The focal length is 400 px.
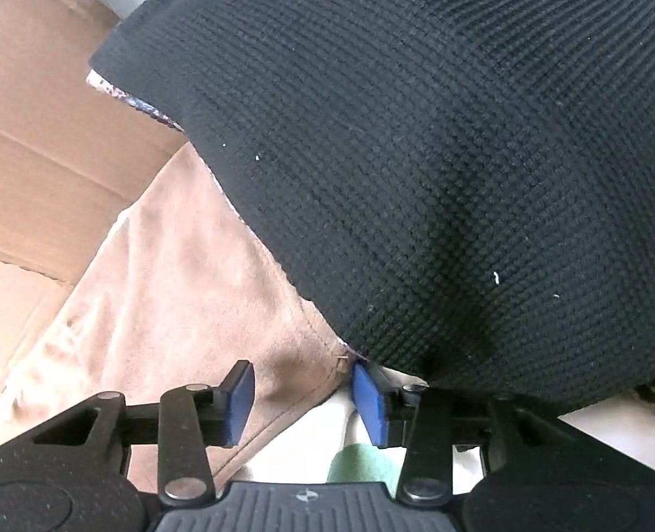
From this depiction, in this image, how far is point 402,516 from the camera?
4.9 cm

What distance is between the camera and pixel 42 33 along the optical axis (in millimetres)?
250

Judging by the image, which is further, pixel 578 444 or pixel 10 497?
pixel 578 444

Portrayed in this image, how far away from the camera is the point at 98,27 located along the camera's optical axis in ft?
0.91

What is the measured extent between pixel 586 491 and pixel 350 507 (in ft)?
0.13

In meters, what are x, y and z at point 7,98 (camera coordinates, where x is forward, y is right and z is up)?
(0.271, -0.297, 0.160)

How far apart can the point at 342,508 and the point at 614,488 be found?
45mm

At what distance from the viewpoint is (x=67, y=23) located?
258 millimetres

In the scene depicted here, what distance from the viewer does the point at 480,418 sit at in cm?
8.0

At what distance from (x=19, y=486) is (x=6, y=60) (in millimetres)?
382

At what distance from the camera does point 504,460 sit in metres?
0.06

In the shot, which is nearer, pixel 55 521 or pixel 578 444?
pixel 55 521

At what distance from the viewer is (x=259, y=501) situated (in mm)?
52

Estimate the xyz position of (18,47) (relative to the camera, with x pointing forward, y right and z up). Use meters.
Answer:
(0.244, -0.271, 0.196)

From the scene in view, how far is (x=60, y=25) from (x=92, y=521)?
385 millimetres

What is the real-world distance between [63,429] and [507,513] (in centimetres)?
8.3

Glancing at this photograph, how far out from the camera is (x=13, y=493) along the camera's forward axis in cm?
4.1

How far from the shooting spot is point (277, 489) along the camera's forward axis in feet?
0.18

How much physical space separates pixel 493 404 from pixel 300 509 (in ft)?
0.17

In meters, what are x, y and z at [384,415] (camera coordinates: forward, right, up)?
(0.096, 0.014, -0.037)
